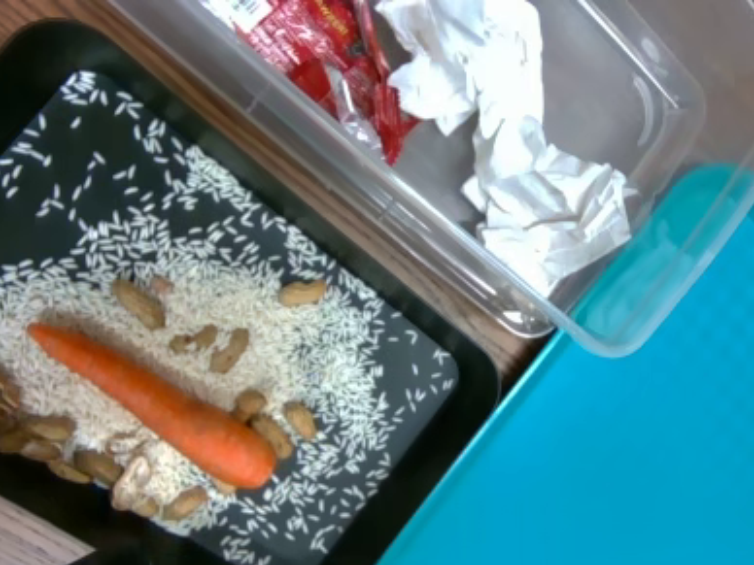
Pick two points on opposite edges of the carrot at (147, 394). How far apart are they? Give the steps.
Real size ≈ 12.7 cm
Edges: (47, 324), (267, 477)
Apparent size = √((267 - 47)² + (477 - 324)²) = 268 px
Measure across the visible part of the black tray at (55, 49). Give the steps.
Real size ≈ 19.5 cm
Edges: (21, 506), (276, 183)
Apparent size = √((276 - 21)² + (506 - 183)²) = 412 px
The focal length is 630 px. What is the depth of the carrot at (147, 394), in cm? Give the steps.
Depth = focal length · real size / apparent size = 630 · 12.7 / 268 = 29.9 cm
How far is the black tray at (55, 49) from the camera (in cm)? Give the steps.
Depth = focal length · real size / apparent size = 630 · 19.5 / 412 = 29.8 cm
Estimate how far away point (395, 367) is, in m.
0.357
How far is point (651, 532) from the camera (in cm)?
42.1
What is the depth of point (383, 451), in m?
0.361
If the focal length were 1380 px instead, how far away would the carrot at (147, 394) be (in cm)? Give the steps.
Depth = focal length · real size / apparent size = 1380 · 12.7 / 268 = 65.4 cm
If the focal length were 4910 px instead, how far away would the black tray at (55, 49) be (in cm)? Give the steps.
Depth = focal length · real size / apparent size = 4910 · 19.5 / 412 = 232.4 cm
